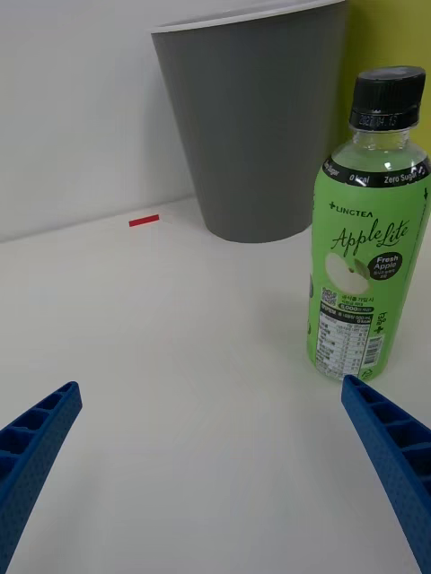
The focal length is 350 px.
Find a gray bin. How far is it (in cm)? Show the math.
Position in the image: (253, 114)
Opposite edges: (247, 11), (292, 234)
Size in pixels = sqrt((292 - 247)^2 + (234 - 11)^2) = 227 px
Actual size: about 23.2 cm
Distance from the camera = focal length * actual size / size in pixels = 350 * 23.2 / 227 = 35.8 cm
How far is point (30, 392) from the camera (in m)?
0.30
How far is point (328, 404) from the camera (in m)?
0.26
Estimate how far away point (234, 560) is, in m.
0.19
